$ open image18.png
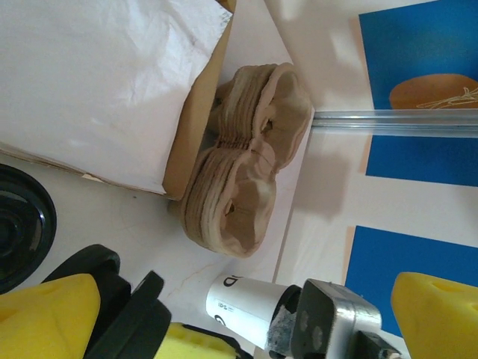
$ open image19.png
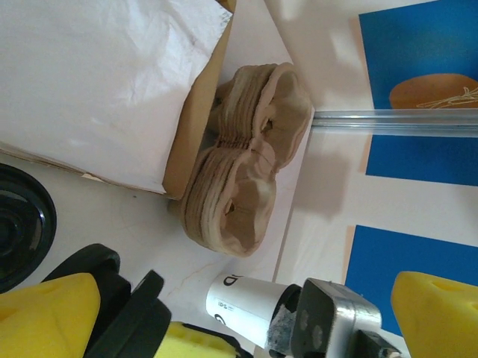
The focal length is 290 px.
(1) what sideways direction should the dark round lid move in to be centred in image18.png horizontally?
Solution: right
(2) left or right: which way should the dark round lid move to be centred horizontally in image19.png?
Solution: right
